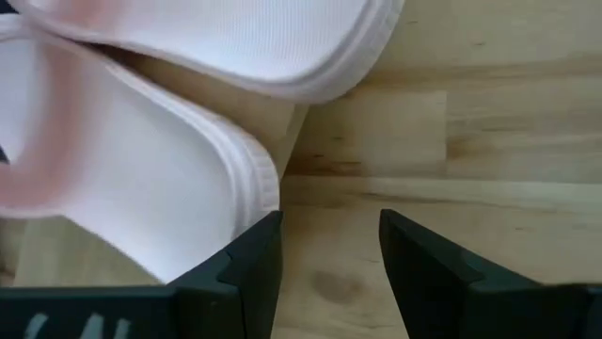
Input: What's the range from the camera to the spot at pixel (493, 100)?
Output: 5.5 in
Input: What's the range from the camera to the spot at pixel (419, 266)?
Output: 3.0 in
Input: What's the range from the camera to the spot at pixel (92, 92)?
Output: 5.9 in
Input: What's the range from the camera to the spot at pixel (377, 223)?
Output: 6.5 in
